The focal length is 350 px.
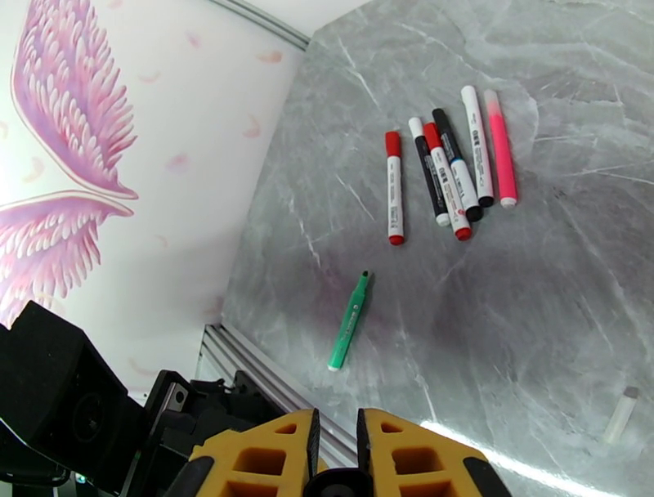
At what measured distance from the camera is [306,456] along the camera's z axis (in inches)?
2.50

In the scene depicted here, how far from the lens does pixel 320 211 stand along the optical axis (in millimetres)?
503

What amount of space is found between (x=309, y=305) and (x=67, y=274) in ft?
1.692

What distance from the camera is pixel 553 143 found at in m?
0.256

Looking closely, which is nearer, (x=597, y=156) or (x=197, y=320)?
(x=597, y=156)

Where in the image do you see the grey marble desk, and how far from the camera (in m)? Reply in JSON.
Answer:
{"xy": [531, 270], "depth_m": 0.255}

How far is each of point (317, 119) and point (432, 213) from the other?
1.072 ft

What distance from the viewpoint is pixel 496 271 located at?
28.1 cm

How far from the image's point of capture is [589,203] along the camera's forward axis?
0.222 metres

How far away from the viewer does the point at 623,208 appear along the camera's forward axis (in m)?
0.196

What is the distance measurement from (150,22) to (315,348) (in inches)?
29.16

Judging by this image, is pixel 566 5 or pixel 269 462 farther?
pixel 566 5

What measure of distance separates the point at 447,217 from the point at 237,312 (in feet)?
1.483

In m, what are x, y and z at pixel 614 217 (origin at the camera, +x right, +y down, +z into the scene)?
(0.221, -0.026, 0.202)

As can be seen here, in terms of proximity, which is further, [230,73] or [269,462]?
[230,73]

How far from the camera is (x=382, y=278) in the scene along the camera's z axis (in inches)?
15.04

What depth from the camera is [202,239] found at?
0.706 metres

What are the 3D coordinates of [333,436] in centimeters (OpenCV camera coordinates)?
(-0.3, 22.4, 37.2)
